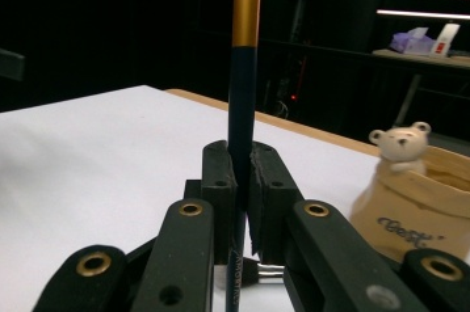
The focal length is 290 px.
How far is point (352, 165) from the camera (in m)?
0.369
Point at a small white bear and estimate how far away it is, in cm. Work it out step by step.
Pixel: (401, 142)
Opposite edges: (396, 171), (400, 128)
Size in the image = √((400 - 396)² + (171 - 128)²) = 43 px
Actual size ≈ 3.0 cm
Distance = focal length × actual size / size in the image = 290 × 3.0 / 43 = 20.2 cm
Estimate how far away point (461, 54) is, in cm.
110.3
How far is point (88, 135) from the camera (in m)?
0.399
